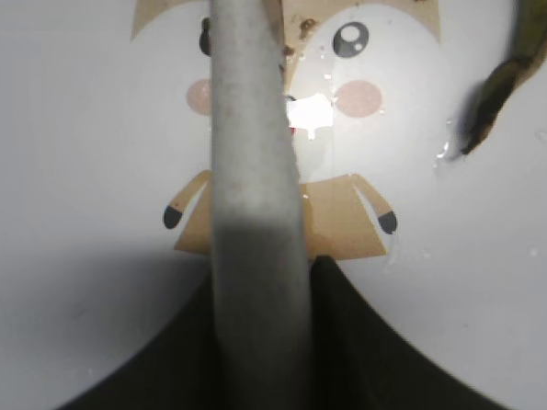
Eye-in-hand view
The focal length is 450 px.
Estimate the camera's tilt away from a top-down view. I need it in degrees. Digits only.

5

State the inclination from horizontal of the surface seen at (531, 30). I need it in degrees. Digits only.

75

